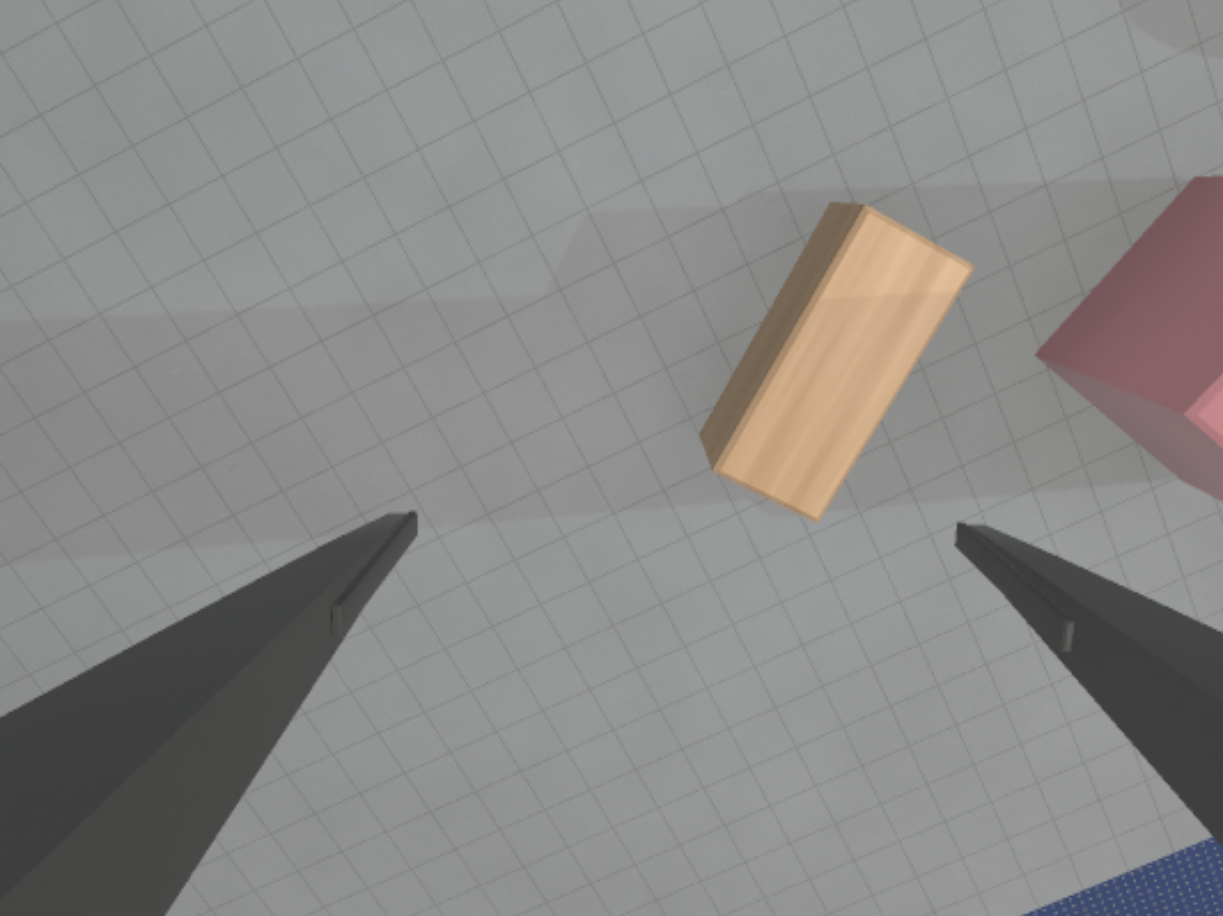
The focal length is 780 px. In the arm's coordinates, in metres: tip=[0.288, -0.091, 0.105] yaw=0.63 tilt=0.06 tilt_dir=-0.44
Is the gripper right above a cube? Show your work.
Cube: pixel (1196, 343)
Where the gripper would land: (665, 427)
Error right in the image ≈ 0.106 m
Error up in the image ≈ 0.033 m
Image right, in the arm's axes = (cos(yaw), sin(yaw)) = (cos(0.63), sin(0.63)) = (0.808, 0.589)
Image up, in the arm's axes = (-sin(yaw), cos(yaw)) = (-0.589, 0.808)
Move = error right * image right + error up * image up = 0.106 * (0.808, 0.589) + 0.033 * (-0.589, 0.808) = (0.066, 0.089) m
Target = tip + move = (0.288, -0.091) + (0.066, 0.089) = (0.354, -0.002) m
Length of the move = sqrt(0.066^2 + 0.089^2) = 0.111 m
Lined up (within 0.02 m)? 0.111 >= 0.02, so no
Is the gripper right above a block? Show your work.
Block: pixel (831, 356)
Where the gripper would land: (665, 427)
Error right in the image ≈ 0.035 m
Error up in the image ≈ 0.026 m
Image right, in the arm's axes = (cos(yaw), sin(yaw)) = (cos(0.63), sin(0.63)) = (0.808, 0.589)
Image up, in the arm's axes = (-sin(yaw), cos(yaw)) = (-0.589, 0.808)
Move = error right * image right + error up * image up = 0.035 * (0.808, 0.589) + 0.026 * (-0.589, 0.808) = (0.013, 0.042) m
Target = tip + move = (0.288, -0.091) + (0.013, 0.042) = (0.301, -0.049) m
Length of the move = sqrt(0.013^2 + 0.042^2) = 0.044 m
Lined up (within 0.02 m)? 0.044 >= 0.02, so no
